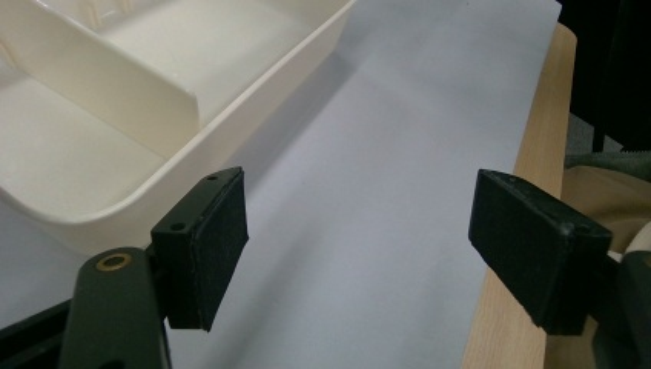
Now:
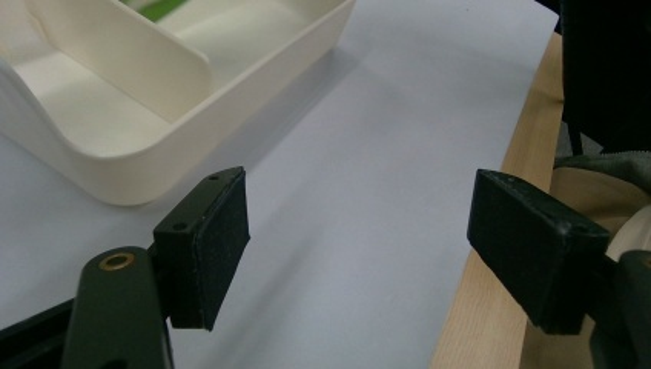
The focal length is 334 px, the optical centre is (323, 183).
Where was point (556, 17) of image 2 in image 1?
[559, 6]
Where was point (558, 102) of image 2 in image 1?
[566, 98]
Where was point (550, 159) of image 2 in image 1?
[560, 159]
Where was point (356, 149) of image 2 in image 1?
[361, 167]
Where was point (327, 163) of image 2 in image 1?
[330, 185]
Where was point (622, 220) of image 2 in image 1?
[642, 221]
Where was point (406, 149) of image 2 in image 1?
[413, 163]
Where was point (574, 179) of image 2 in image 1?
[588, 180]
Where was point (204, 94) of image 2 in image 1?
[192, 125]
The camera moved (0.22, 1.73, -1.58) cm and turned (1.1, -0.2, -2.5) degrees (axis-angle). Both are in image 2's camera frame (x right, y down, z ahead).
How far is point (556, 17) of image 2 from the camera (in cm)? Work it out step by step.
Match in image 1: (559, 6)
Lens distortion: small
Without the rotation = (559, 6) rotated by (-1.1, 0.2, 2.5) degrees = (566, 24)
Disparity in x = 566 - 556 = 10 px
Pixels from centre = 566 - 323 = 243 px
Depth = (focal length * move right - pixels from centre * move ahead) / disparity = (334 * 0.22 - 243 * (-1.58)) / 10 = (73.48 - (-383.94)) / 10 = 457.42 / 10 = 45.7 cm
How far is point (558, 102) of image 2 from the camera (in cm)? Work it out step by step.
Match in image 1: (566, 98)
Lens distortion: small
Without the rotation = (566, 98) rotated by (-1.1, 0.2, 2.5) degrees = (570, 115)
Disparity in y = 115 - 102 = 13 px
Pixels from centre = 115 - 183 = -68 px
Depth = (focal length * move down - pixels from centre * move ahead) / disparity = (334 * 1.73 - (-68) * (-1.58)) / 13 = (577.82 - 107.44) / 13 = 470.38 / 13 = 36.2 cm
